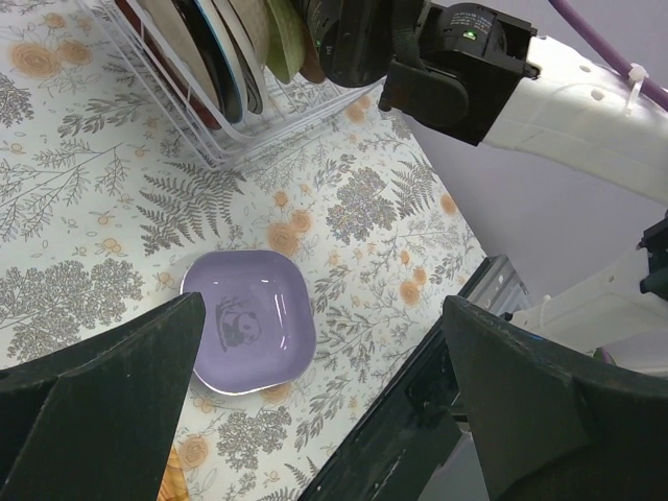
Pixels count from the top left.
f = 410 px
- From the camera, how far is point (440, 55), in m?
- approx. 0.243 metres
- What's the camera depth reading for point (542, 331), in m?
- approx. 0.448 metres
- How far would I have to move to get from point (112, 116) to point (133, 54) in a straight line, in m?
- approx. 0.090 metres
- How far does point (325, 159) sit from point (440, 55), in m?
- approx. 0.362 metres
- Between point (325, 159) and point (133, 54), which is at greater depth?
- point (325, 159)
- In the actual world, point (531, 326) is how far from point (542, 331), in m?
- approx. 0.017 metres
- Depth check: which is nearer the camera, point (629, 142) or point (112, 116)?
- point (629, 142)
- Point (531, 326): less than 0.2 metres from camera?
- no
